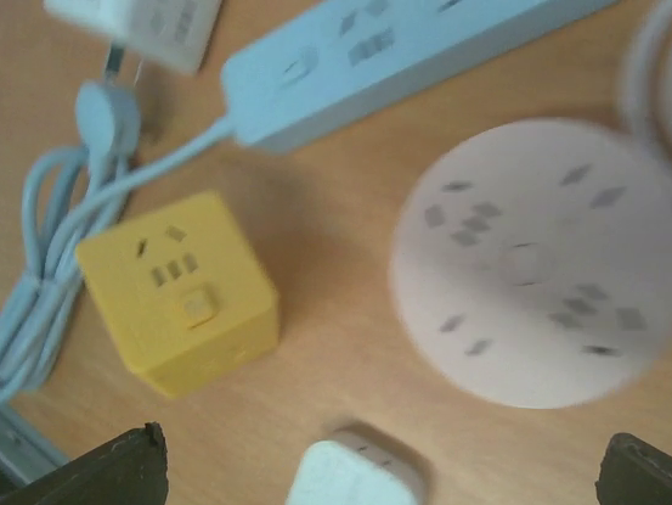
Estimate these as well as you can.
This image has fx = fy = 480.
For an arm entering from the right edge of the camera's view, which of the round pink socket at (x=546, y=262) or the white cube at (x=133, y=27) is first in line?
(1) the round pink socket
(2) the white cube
(1)
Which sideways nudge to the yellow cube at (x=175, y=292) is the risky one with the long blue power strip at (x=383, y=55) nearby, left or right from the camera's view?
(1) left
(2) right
(2)
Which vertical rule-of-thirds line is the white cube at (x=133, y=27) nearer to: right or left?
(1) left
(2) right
(1)
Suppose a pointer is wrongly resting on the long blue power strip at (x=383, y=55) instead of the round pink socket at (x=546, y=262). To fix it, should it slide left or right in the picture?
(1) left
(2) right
(2)
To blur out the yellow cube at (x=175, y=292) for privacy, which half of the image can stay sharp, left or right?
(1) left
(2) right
(2)
